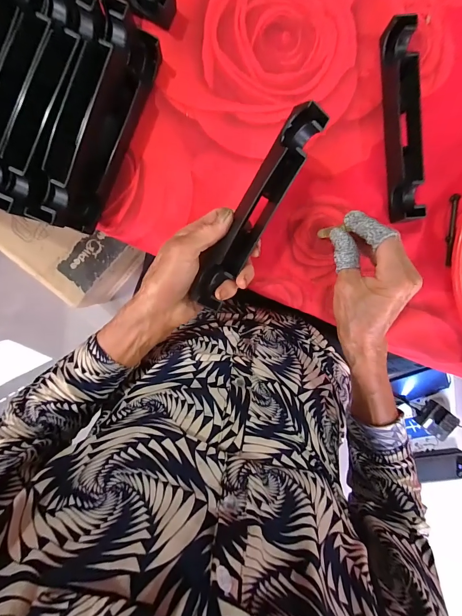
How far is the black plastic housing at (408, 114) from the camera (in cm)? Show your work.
Endpoints: (398, 16), (407, 221)
Actual size ≈ 21.5 cm
Size in the image = √((407 - 398)² + (221 - 16)²) = 205 px
Focal length ≈ 310 px
Distance from the camera = focal length · actual size / size in the image = 310 · 21.5 / 205 = 32.5 cm
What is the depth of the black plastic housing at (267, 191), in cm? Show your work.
Endpoints: (318, 107), (196, 302)
Actual size ≈ 21.0 cm
Size in the image = √((318 - 196)² + (302 - 107)²) = 230 px
Distance from the camera = focal length · actual size / size in the image = 310 · 21.0 / 230 = 28.3 cm
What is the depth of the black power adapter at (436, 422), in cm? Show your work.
Endpoints: (416, 404), (451, 433)
Actual size ≈ 11.5 cm
Size in the image = √((451 - 416)² + (433 - 404)²) = 45 px
Distance from the camera = focal length · actual size / size in the image = 310 · 11.5 / 45 = 79.2 cm
